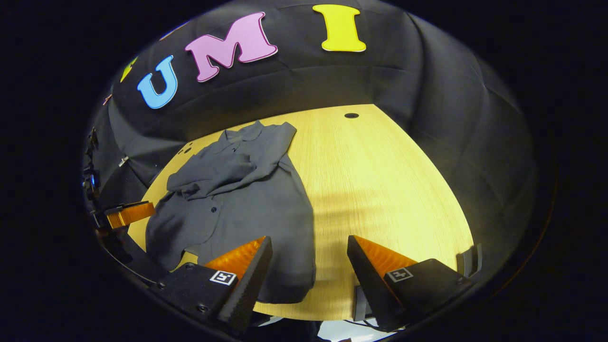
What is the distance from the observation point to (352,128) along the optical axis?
419 mm

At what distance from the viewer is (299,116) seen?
1.910ft

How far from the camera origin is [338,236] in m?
0.196

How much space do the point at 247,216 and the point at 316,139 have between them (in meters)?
0.285

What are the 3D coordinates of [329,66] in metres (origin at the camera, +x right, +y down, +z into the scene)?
(0.091, -0.454, 0.426)

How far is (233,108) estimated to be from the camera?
1.905 feet

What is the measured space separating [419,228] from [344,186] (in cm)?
15.3

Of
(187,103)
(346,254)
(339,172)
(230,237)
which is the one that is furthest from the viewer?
(187,103)

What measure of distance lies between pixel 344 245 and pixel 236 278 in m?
0.157

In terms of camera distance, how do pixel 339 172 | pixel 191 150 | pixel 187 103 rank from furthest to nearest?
pixel 191 150 > pixel 187 103 > pixel 339 172

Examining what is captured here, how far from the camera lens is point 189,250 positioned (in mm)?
197

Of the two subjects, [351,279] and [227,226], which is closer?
[351,279]

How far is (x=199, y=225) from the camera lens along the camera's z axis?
0.794ft

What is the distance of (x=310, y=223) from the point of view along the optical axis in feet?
0.707

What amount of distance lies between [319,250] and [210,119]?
2.576 ft

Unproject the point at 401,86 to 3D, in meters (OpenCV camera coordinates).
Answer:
(0.404, -0.421, 0.443)

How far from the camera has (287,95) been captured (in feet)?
1.795

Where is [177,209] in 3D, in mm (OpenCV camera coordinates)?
(-334, 102, 289)

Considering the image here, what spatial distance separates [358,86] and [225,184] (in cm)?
61.8

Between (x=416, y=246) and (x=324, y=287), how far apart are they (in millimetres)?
138

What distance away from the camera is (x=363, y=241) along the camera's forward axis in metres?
0.123

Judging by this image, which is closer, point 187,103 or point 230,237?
point 230,237

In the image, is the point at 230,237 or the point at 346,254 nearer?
the point at 346,254
